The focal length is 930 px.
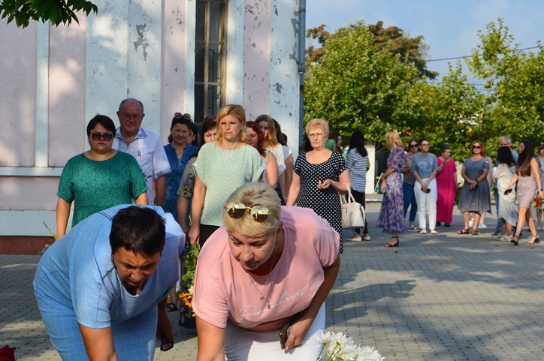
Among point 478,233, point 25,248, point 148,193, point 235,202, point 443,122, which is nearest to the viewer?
point 235,202

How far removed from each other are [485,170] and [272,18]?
674cm

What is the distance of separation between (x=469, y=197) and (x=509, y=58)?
2674cm

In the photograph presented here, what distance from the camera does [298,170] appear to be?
10.8m

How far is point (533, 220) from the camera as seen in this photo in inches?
747

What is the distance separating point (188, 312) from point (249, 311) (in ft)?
14.8

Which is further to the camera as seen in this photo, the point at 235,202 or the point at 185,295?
the point at 185,295

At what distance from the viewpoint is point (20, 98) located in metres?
15.5

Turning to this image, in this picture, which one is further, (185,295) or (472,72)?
(472,72)

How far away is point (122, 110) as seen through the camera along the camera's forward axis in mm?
8547

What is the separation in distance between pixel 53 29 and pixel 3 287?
540 cm

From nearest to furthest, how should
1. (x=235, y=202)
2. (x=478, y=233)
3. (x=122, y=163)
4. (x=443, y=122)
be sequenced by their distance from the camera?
(x=235, y=202), (x=122, y=163), (x=478, y=233), (x=443, y=122)

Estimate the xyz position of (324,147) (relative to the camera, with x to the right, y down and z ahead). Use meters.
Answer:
(0.60, -0.38, 10.72)

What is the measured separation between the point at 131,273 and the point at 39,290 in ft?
2.79

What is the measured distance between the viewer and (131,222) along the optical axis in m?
3.75

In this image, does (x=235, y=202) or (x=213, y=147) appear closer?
(x=235, y=202)

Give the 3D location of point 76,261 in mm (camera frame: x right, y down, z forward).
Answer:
(-850, 352, 4027)

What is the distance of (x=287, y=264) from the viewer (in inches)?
165

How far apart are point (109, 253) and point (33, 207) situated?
39.3 feet

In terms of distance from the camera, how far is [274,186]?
32.1 feet

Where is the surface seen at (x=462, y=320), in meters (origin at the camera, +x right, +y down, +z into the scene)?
(2.01, 1.48, 9.87)

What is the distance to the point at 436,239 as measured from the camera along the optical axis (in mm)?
19808

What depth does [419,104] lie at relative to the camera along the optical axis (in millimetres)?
51786
